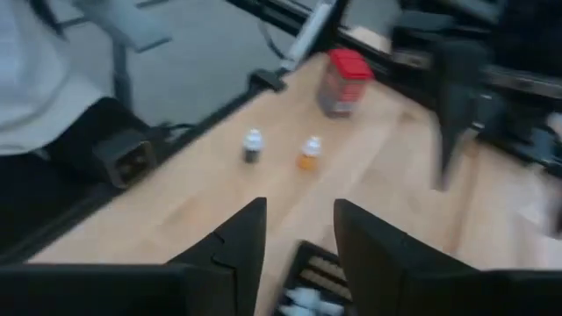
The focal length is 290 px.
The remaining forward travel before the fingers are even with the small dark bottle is 22.2 centimetres.
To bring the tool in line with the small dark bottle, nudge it left.
